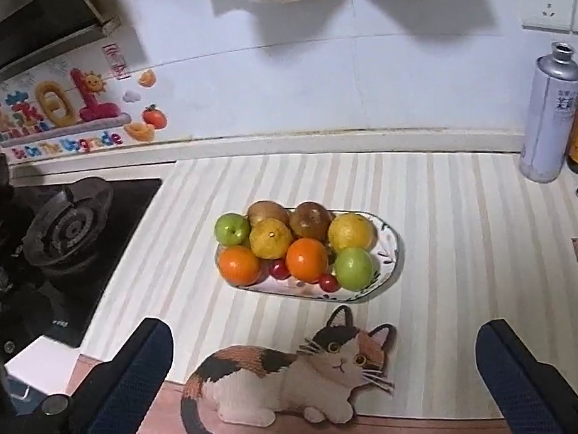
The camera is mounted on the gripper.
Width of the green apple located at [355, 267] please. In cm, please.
Around 5.3 cm across.
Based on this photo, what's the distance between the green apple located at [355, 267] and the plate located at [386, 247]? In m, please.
I get 0.080 m.
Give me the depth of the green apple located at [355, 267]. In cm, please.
I'd say 49.8 cm.
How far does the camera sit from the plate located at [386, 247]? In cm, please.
Approximately 55.6 cm.
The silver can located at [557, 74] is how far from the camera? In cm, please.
Roughly 46.8 cm.
